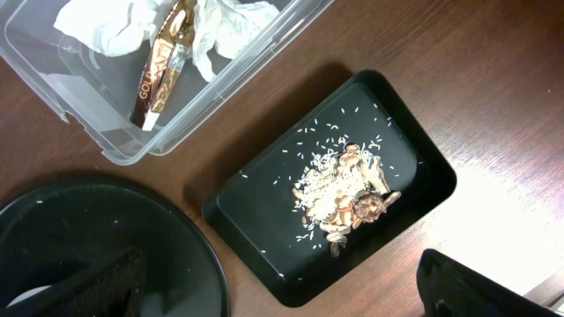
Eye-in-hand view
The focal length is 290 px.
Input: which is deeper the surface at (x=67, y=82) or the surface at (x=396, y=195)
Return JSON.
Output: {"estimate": "surface at (x=396, y=195)"}
